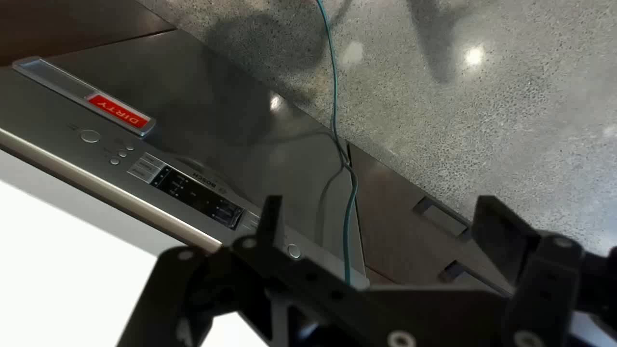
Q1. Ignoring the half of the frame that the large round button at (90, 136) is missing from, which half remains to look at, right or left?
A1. left

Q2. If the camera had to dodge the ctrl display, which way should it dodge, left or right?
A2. right

